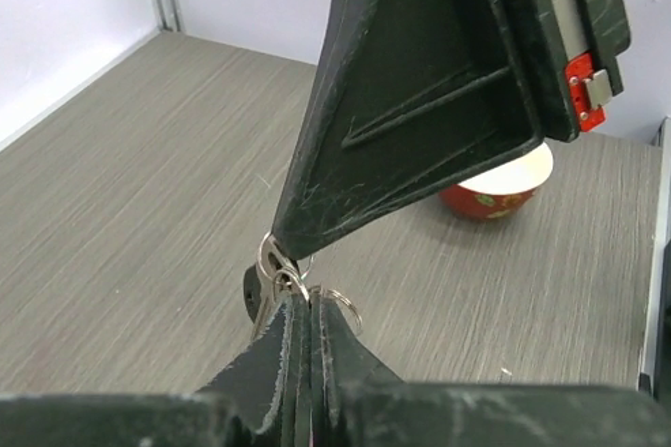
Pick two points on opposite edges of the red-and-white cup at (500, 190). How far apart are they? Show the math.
Real size ≈ 9.6 cm
Opposite edges: (455, 212), (551, 167)
Apparent size = √((551 - 455)² + (212 - 167)²) = 106 px
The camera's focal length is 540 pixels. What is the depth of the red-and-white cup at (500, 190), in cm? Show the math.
Depth = focal length × real size / apparent size = 540 × 9.6 / 106 = 48.9 cm
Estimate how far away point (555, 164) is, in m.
0.586
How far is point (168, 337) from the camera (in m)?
0.451
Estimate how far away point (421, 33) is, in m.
0.143
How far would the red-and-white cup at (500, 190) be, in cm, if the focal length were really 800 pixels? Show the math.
Depth = focal length × real size / apparent size = 800 × 9.6 / 106 = 72.5 cm
